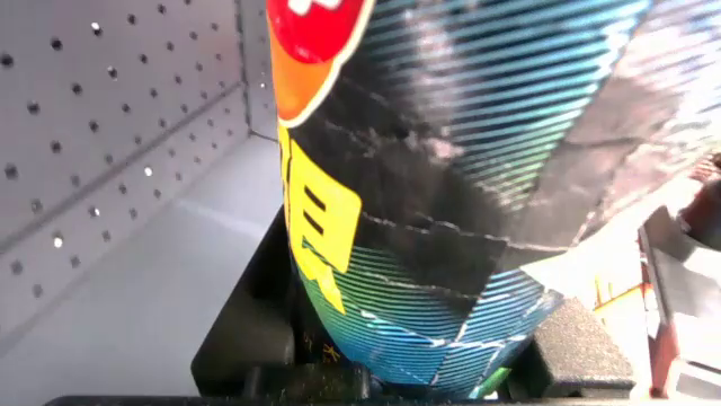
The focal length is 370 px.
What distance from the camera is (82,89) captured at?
181mm

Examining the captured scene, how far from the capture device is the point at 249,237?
274 millimetres

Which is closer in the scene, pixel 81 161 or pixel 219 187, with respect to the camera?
pixel 81 161

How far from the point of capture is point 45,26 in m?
0.16

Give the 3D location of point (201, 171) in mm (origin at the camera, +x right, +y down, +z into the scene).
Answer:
(-130, -32, 305)

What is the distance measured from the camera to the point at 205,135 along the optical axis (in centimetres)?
29.5

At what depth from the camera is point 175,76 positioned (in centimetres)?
24.0

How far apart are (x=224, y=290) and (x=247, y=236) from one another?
0.159 ft

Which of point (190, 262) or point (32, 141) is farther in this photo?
point (190, 262)

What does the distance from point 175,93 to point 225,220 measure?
0.10 meters

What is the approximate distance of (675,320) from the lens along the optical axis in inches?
15.42

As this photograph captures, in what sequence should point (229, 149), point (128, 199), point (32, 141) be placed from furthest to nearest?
point (229, 149) → point (128, 199) → point (32, 141)

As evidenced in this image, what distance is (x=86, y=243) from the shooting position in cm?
21.3

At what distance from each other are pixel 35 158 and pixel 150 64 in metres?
0.08

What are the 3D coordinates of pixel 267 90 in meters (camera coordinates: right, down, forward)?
(-0.092, -0.121, 0.373)

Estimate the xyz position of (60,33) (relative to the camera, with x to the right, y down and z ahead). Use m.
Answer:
(-0.132, -0.078, 0.162)

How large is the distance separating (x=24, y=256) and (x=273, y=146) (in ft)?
0.71

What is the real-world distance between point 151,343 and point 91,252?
67mm

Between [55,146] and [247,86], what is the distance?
0.592 ft

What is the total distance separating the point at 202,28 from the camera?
0.823 ft

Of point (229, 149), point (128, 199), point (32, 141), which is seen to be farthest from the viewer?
point (229, 149)

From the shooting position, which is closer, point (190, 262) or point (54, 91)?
point (54, 91)

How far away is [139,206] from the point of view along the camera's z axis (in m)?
0.25
